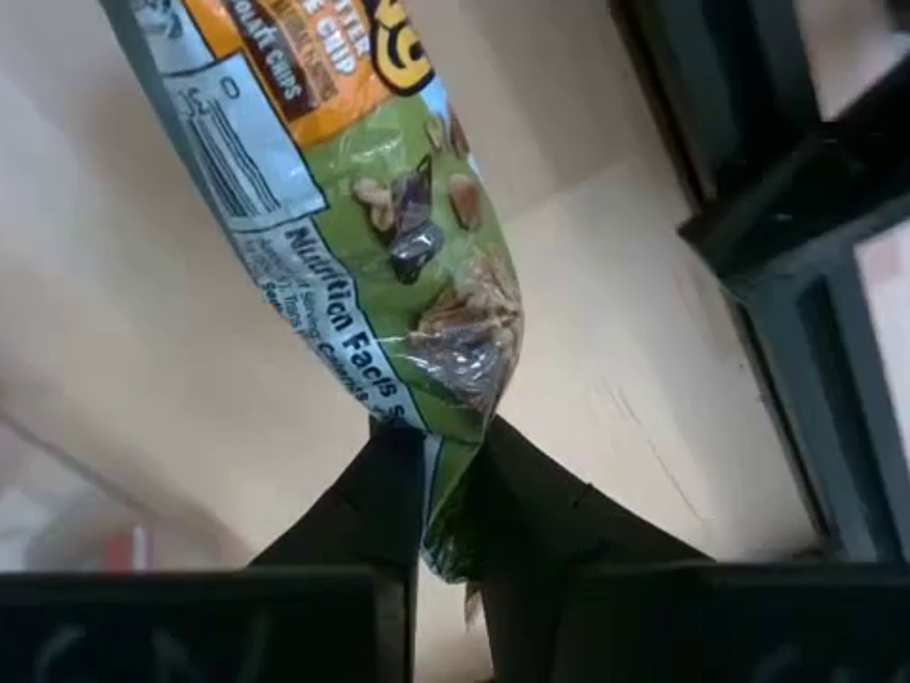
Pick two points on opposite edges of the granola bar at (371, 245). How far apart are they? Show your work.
Real size ≈ 3.2 cm
Endpoints: (269, 301), (483, 186)
Apparent size = √((483 - 269)² + (301 - 186)²) = 243 px
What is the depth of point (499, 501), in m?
0.079
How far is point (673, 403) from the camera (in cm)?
15.3
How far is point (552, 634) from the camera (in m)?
0.062
